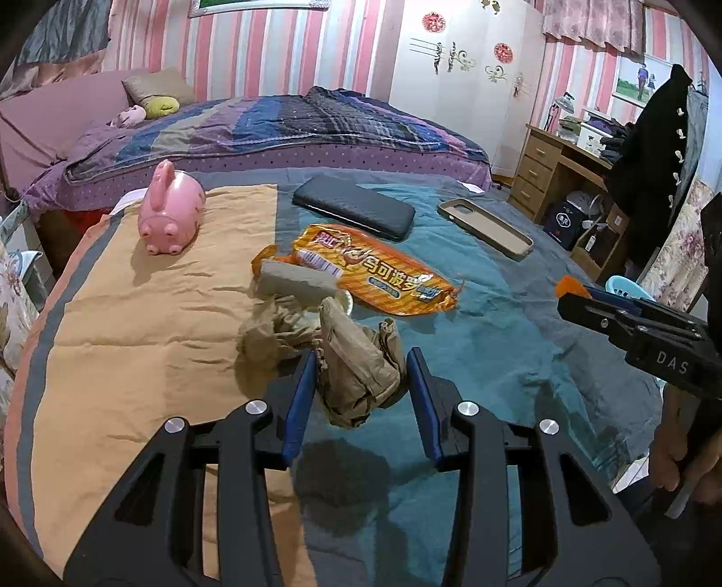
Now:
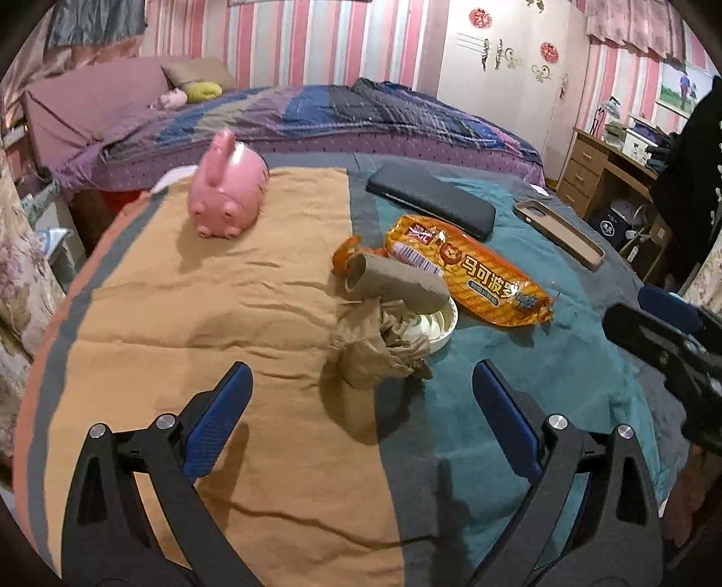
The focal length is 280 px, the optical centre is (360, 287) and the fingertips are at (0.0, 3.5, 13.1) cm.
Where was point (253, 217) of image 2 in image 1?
[193, 235]
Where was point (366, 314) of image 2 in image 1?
[264, 308]
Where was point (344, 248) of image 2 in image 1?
[259, 256]
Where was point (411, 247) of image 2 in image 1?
[314, 251]
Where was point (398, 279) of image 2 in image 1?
[288, 279]
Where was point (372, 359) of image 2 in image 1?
[264, 342]
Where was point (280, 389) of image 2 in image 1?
[204, 371]
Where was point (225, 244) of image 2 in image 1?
[170, 259]
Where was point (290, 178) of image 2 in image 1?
[226, 197]
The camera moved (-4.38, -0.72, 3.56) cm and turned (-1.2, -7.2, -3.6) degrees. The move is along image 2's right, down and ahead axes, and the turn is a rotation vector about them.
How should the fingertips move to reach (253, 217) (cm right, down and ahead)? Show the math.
Match in image 1: (193, 235)
Lens distortion: too large to triangulate
Depth ~ 24.3 cm
Right of the camera ~ -10.1 cm
Down from the camera ~ -6.5 cm
From the fingertips = (right, down, depth) - fingertips = (-10.1, -6.5, 24.3) - (0.0, 3.5, 13.1) = (-10.1, -10.0, 11.2) cm
Between the fingers? no
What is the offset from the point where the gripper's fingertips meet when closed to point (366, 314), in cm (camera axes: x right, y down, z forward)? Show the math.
Match in image 1: (264, 308)
Lens distortion: too large to triangulate
Depth ~ 14.7 cm
Right of the camera = (x - centre x) * depth / focal length = (366 - 360) * 14.7 / 280 = 0.3 cm
Down from the camera = (y - centre y) * depth / focal length = (314 - 287) * 14.7 / 280 = 1.4 cm
From the fingertips = (right, down, depth) - fingertips = (0.3, 1.4, 14.7) - (0.0, 3.5, 13.1) = (0.3, -2.1, 1.6) cm
Between the fingers? no
